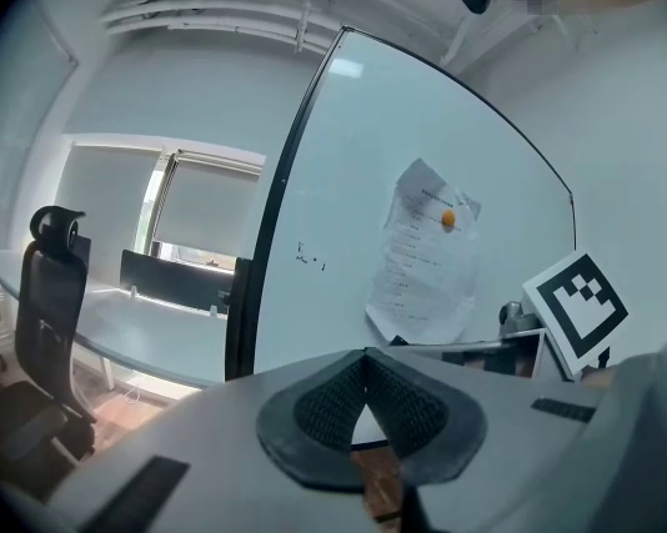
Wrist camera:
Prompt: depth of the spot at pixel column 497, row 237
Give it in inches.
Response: 12.6 inches

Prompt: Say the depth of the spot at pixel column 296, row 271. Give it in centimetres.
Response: 25.9 centimetres

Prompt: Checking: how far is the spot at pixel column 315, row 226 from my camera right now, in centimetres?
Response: 26.1 centimetres

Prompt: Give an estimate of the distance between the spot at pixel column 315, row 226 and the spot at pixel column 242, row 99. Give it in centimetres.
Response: 155.9 centimetres

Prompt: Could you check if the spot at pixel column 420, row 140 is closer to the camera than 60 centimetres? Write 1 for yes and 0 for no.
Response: 1

